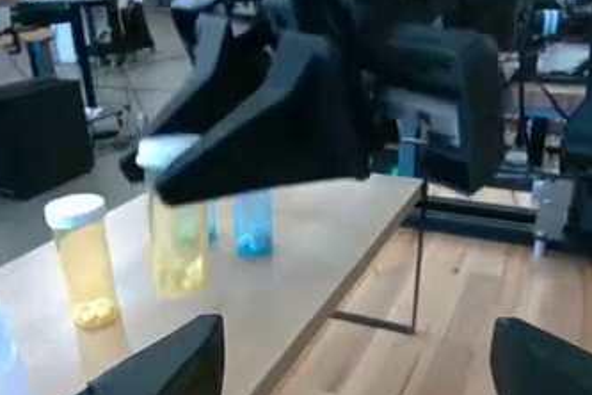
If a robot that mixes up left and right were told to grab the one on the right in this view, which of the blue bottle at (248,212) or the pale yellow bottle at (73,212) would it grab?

the pale yellow bottle

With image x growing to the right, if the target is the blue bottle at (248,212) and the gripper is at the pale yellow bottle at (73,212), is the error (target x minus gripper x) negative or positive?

positive

